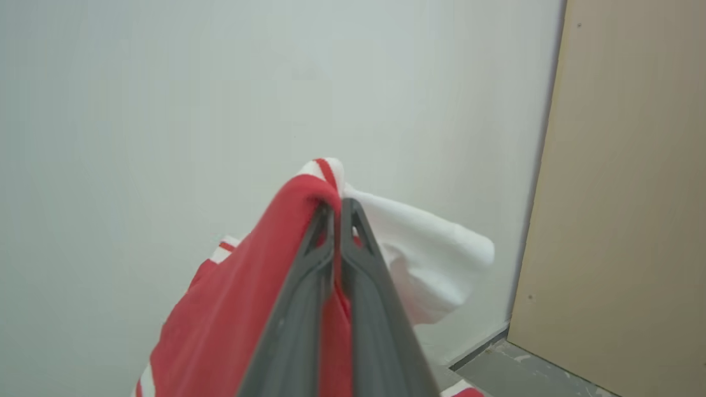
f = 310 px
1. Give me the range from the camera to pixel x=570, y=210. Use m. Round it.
1.01 metres or so.
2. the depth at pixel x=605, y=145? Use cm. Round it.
The camera is 91 centimetres from pixel x=605, y=145.
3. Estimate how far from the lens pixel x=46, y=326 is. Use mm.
Somewhere near 343 millimetres.
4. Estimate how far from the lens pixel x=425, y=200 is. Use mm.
That's 785 millimetres.
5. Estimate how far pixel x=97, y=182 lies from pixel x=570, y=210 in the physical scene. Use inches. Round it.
~48 inches
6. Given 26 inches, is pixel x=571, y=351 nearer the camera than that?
No.
